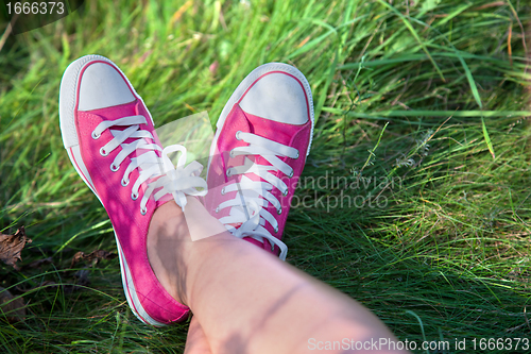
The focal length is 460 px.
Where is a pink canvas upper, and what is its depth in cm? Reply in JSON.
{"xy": [126, 205], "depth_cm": 39.5}
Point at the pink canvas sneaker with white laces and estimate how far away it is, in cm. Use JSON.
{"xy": [123, 172], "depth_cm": 41.4}
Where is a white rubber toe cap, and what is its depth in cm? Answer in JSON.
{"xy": [277, 99], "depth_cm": 43.5}
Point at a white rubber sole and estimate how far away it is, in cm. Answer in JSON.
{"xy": [83, 170], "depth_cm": 42.8}
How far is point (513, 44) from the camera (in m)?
0.477
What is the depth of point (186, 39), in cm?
56.3
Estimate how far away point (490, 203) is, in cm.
40.4
